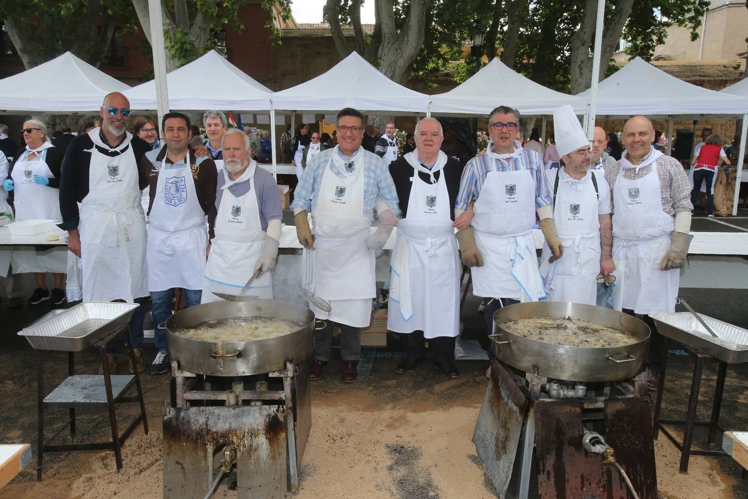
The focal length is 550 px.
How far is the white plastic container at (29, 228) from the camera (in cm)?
425.4
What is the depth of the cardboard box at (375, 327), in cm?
424.6
